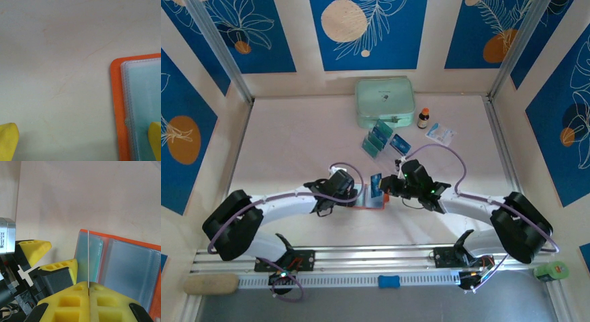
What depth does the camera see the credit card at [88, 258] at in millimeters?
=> 204 mm
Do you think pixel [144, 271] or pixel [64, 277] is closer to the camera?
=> Pixel [144, 271]
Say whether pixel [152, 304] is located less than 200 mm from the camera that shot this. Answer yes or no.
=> Yes
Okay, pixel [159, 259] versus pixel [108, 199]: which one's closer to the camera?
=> Pixel [159, 259]
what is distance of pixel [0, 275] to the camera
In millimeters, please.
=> 173 mm
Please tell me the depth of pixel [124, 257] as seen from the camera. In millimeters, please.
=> 158 mm
